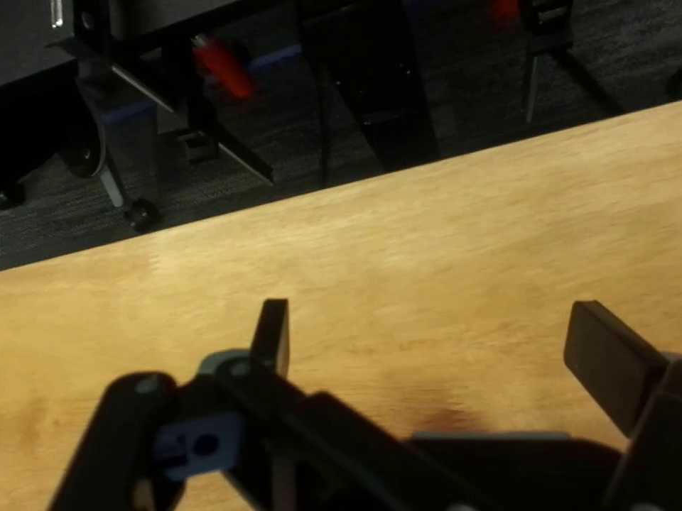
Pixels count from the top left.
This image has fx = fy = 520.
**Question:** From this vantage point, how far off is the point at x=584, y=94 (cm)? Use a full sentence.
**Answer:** The distance from the camera to the point at x=584, y=94 comes out to 105.0 cm.

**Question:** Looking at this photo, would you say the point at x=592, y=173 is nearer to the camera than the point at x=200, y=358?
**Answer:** yes

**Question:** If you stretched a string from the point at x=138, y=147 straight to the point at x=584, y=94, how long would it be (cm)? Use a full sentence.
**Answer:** Taking depth into account, the point at x=138, y=147 and the point at x=584, y=94 are 103.6 cm apart.

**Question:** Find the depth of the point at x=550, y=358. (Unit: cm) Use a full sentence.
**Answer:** The depth of the point at x=550, y=358 is 20.3 cm.

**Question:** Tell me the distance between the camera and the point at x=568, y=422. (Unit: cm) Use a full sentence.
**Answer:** The distance from the camera to the point at x=568, y=422 comes out to 19.8 cm.

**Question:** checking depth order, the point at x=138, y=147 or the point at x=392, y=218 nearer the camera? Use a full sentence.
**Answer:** Of the two, the point at x=138, y=147 and the point at x=392, y=218, the one nearest the camera is the point at x=392, y=218.

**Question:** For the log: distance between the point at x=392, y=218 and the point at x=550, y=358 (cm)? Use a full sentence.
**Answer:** In the real scene, the point at x=392, y=218 and the point at x=550, y=358 are separated by 8.5 cm, point to point.

